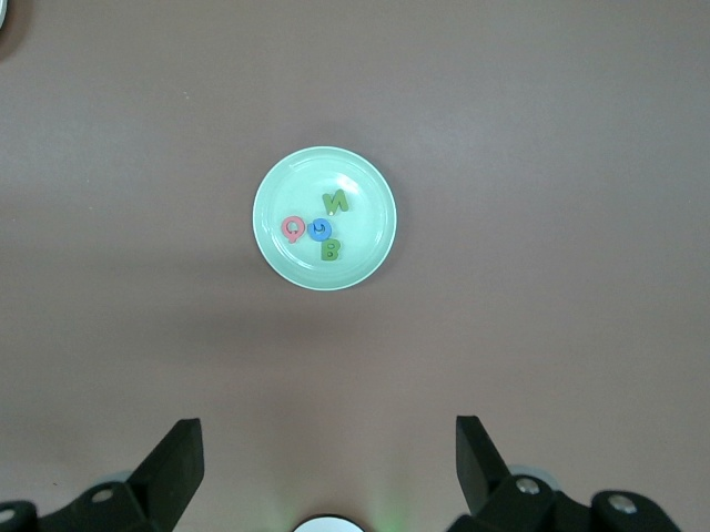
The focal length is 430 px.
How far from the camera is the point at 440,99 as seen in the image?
582 millimetres

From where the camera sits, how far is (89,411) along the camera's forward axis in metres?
0.680

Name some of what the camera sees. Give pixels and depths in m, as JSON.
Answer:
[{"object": "mint green plate", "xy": [366, 238], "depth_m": 0.615}]

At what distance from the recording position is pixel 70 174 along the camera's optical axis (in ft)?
2.022

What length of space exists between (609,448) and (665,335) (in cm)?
19.5

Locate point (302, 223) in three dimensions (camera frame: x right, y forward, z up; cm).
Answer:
(-7.8, 61.3, 6.3)

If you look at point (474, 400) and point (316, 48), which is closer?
point (316, 48)

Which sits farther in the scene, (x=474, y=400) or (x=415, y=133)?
(x=474, y=400)

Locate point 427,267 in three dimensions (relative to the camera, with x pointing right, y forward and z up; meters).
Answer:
(0.102, 0.622, 0.000)

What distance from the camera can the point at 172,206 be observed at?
620 millimetres

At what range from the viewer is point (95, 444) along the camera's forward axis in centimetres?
69.0

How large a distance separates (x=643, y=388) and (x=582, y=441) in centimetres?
12.2

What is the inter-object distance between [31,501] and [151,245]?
19.40 inches

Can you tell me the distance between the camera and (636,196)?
0.595 m

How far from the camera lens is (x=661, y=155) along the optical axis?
1.919 ft

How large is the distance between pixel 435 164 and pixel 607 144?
0.237 metres

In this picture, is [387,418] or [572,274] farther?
[387,418]

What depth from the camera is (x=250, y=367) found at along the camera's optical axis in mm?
657
